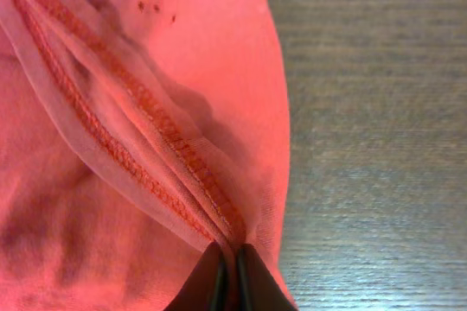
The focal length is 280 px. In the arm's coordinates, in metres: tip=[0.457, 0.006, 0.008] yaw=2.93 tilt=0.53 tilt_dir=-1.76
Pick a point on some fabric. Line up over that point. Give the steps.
Fabric: at (123, 117)
Going straight down, the gripper lands at: (229, 247)
Offset right in the image ≈ -0.042 m
Offset up in the image ≈ 0.051 m
Image right, in the arm's axes = (cos(yaw), sin(yaw)) = (cos(2.93), sin(2.93)) = (-0.978, 0.210)
Image up, in the arm's axes = (-sin(yaw), cos(yaw)) = (-0.210, -0.978)
Move = offset right × image right + offset up × image up = -0.042 × (-0.978, 0.210) + 0.051 × (-0.210, -0.978) = (0.030, -0.059) m
Target = tip + move = (0.457, 0.006) + (0.030, -0.059) = (0.487, -0.053) m
Distance to move = √(0.030² + (-0.059)²) = 0.066 m
Lined up already (within 0.02 m)? 0.066 ≥ 0.02, so no
